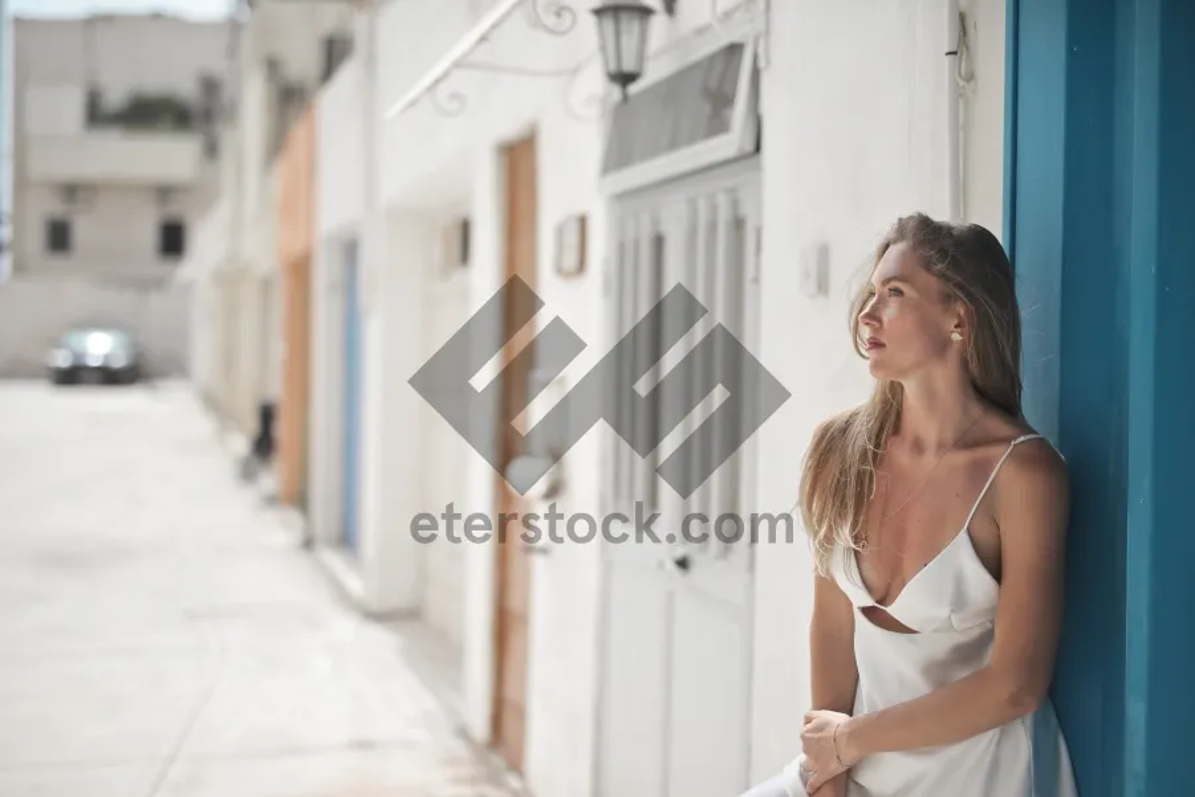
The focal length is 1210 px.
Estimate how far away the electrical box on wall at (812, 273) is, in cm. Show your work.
Endpoints: (814, 243), (814, 297)
Physical size: about 11.3 cm
Size in pixels = 297 - 243 = 54 px
Distance from the camera = focal length * physical size / size in pixels = 1210 * 11.3 / 54 = 253.2 cm
